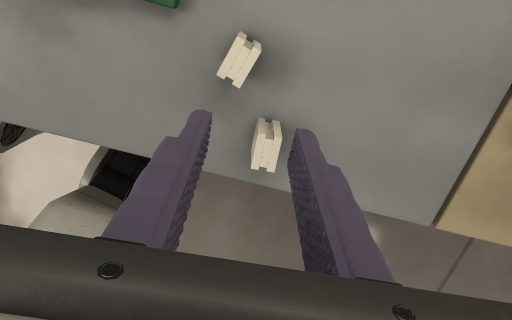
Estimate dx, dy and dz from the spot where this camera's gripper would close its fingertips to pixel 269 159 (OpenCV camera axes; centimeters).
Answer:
(1.3, 1.1, 7.6)

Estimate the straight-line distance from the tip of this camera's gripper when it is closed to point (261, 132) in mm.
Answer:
72

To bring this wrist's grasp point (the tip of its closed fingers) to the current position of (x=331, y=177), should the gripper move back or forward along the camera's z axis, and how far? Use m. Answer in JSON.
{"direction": "back", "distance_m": 0.056}

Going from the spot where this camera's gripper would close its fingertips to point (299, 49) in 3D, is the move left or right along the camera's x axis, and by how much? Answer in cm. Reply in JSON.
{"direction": "right", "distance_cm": 3.7}

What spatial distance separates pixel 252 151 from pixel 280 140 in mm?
33

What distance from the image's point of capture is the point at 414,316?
0.243ft

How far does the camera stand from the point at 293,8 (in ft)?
0.908

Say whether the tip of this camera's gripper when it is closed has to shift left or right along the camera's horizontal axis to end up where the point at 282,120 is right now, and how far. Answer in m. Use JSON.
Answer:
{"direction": "right", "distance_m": 0.026}

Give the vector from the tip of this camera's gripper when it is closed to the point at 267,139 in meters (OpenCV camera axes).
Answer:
(0.012, -0.004, 0.069)

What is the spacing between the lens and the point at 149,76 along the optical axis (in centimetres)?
29.8

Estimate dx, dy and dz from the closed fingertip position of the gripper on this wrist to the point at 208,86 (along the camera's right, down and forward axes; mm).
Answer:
(-36, -49, 94)

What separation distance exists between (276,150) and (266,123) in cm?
3.8

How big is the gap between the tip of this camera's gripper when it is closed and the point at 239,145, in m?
0.116

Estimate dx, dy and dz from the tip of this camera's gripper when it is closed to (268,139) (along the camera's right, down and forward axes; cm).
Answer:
(1.2, -0.4, 6.9)

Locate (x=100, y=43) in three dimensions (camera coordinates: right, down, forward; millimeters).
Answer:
(-122, -91, 287)

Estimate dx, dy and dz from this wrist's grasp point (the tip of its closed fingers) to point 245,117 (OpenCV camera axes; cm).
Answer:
(-0.6, -2.5, 10.5)

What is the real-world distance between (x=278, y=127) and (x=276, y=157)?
0.028m

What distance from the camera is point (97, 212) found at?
0.572 m

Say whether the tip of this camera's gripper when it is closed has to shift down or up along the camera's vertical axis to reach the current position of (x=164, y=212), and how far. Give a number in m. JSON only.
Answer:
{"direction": "down", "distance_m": 0.027}

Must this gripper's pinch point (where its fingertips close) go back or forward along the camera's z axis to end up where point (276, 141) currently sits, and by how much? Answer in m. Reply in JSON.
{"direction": "forward", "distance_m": 0.070}
